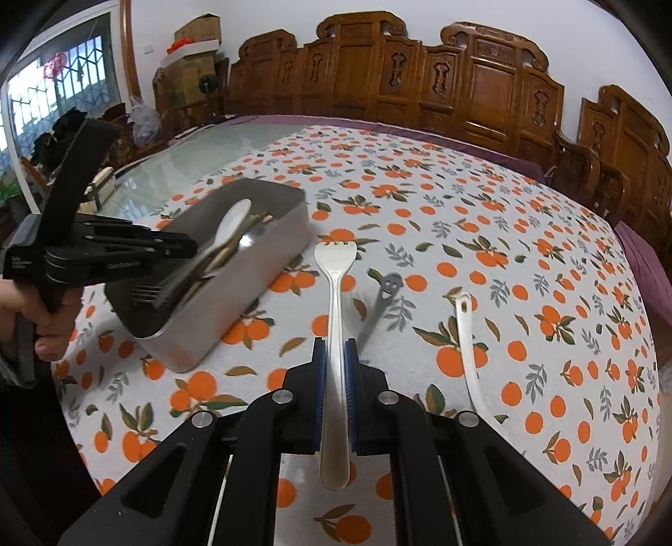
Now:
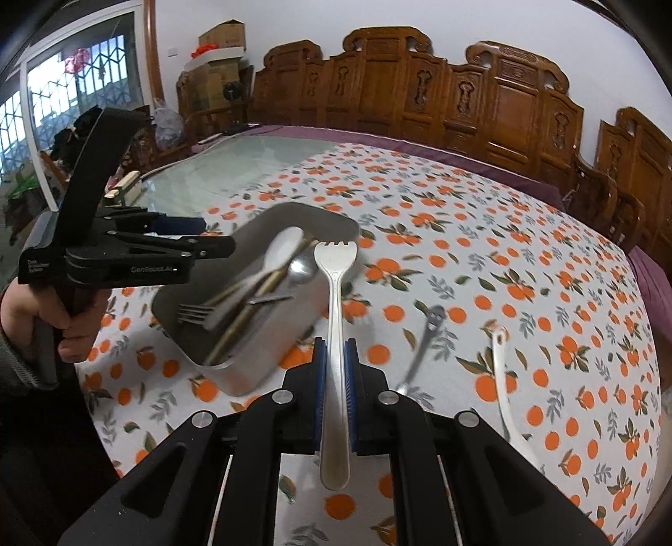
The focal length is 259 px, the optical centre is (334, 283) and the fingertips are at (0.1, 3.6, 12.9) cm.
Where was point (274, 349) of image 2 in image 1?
[215, 322]
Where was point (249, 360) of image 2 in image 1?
[190, 334]
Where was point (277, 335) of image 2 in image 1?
[219, 308]
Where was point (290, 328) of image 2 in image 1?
[233, 301]
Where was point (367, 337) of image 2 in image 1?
[313, 307]
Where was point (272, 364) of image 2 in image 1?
[214, 339]
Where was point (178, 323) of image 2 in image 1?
[134, 305]
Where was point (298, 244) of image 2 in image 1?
[248, 218]
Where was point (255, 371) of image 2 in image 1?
[198, 346]
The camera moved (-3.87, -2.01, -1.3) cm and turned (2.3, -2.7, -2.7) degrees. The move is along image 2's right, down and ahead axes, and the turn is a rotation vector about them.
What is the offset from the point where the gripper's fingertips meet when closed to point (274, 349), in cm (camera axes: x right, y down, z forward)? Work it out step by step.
In image 1: (215, 322)
Lens distortion: too large to triangulate
Depth: about 19.8 cm
Right of the camera: about -4.8 cm
Down from the camera: about 5.2 cm
From the fingertips = (right, down, depth) - fingertips = (-4.8, 5.2, 19.8) - (0.1, 3.6, 12.9) = (-4.9, 1.6, 6.9) cm
Between the fingers? no
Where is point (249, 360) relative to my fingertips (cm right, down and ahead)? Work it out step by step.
In image 1: (190, 334)
Lens distortion: too large to triangulate
Depth: about 17.4 cm
Right of the camera: about -6.1 cm
Down from the camera: about 5.6 cm
From the fingertips = (right, down, depth) - fingertips = (-6.1, 5.6, 17.4) - (0.1, 3.6, 12.9) = (-6.2, 2.0, 4.5) cm
Between the fingers? no
